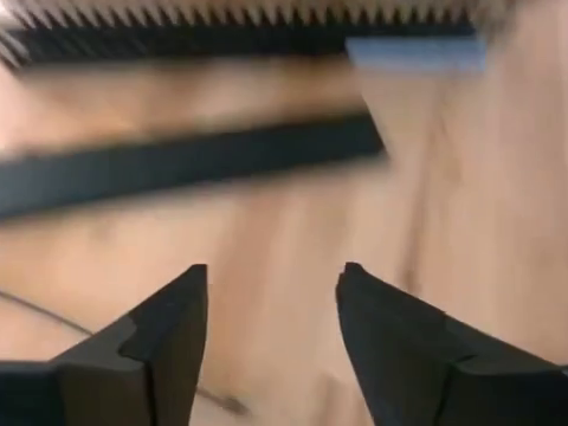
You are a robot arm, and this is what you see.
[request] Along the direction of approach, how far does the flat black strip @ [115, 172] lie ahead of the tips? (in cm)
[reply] 16.5 cm
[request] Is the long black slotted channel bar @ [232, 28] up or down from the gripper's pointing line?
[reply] up
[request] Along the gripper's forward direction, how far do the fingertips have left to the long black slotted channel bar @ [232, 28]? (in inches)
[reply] 8.9 in
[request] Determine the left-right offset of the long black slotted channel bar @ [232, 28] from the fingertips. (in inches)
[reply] left 0.5 in
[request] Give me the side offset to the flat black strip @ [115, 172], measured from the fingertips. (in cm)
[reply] left 9.4 cm
